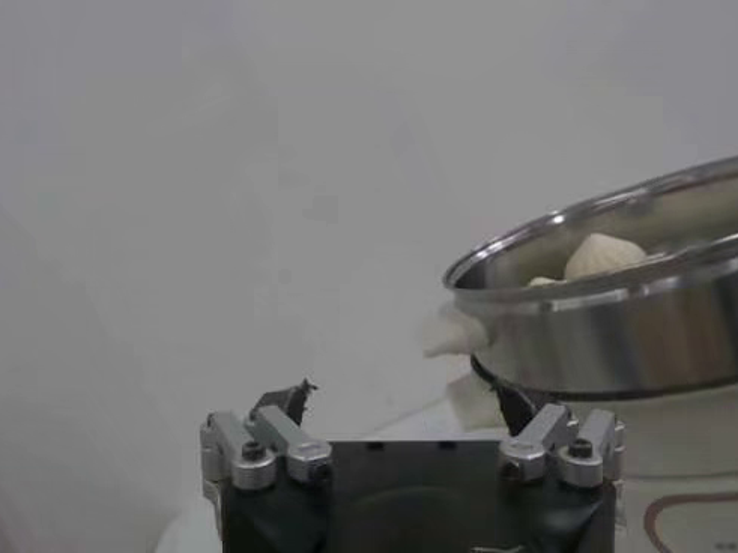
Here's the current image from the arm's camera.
1. Estimate the distance that separates the spot at (430, 33) and the spot at (124, 376).
A) 118.4 centimetres
B) 84.3 centimetres
C) 42.7 centimetres
D) 60.0 centimetres
D) 60.0 centimetres
2. Where along the depth axis is the spot at (430, 33), counting from the camera?
A) 46.1 centimetres
B) 64.8 centimetres
B) 64.8 centimetres
3. What is the depth value of the spot at (175, 238)?
A) 62.9 centimetres
B) 99.0 centimetres
C) 155.7 centimetres
A) 62.9 centimetres
4. I'm wondering how far the spot at (194, 383) is from the spot at (175, 238).
A) 19.4 centimetres
B) 36.4 centimetres
A) 19.4 centimetres
5. From the spot at (657, 325), how far is the spot at (149, 81)?
A) 60.1 centimetres
B) 122.6 centimetres
A) 60.1 centimetres
6. Range to the spot at (298, 68)?
A) 247.3 centimetres
B) 124.6 centimetres
C) 31.6 centimetres
D) 62.7 centimetres
D) 62.7 centimetres
7. Let me know the depth of the spot at (657, 325).
A) 15.4 centimetres
B) 26.4 centimetres
B) 26.4 centimetres
